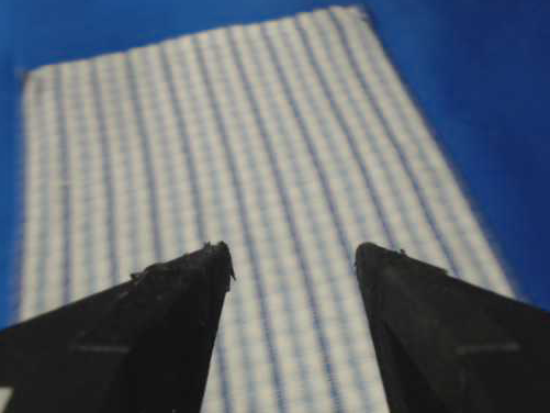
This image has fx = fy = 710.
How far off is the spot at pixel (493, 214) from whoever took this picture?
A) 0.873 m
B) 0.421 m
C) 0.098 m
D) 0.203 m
B) 0.421 m
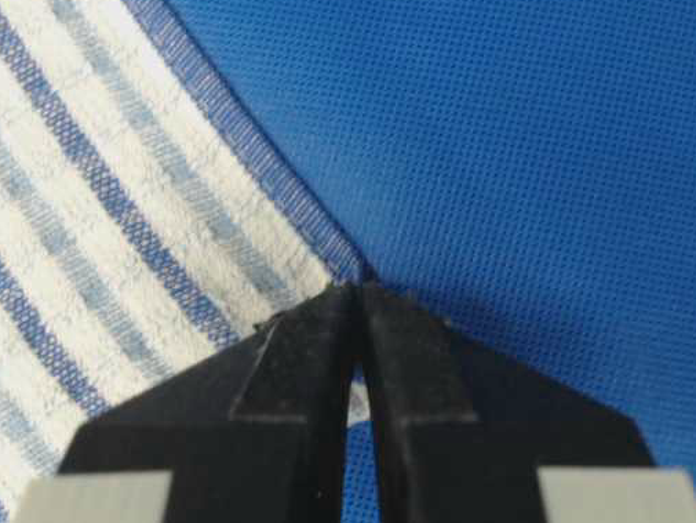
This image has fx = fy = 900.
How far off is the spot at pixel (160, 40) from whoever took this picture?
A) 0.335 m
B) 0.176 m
B) 0.176 m
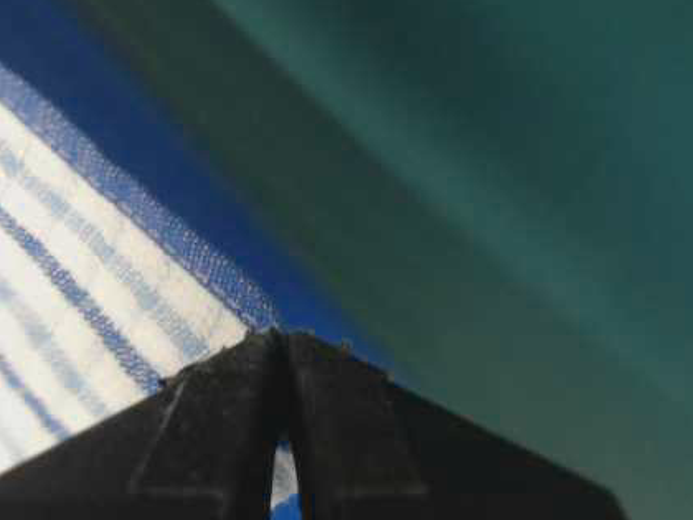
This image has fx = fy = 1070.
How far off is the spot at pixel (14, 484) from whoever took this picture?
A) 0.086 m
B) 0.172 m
A) 0.086 m
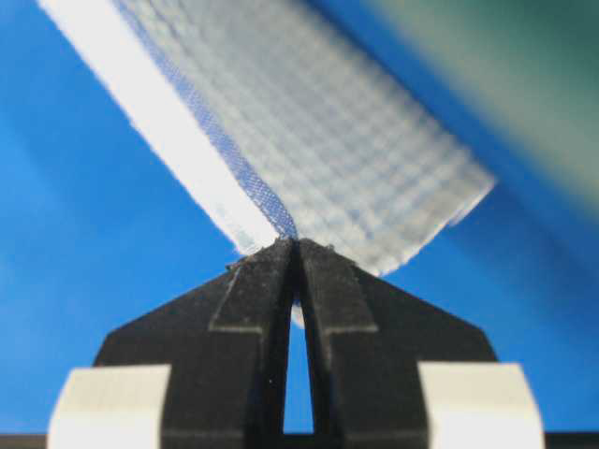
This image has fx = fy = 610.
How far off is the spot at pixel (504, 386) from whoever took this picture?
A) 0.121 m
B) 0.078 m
B) 0.078 m
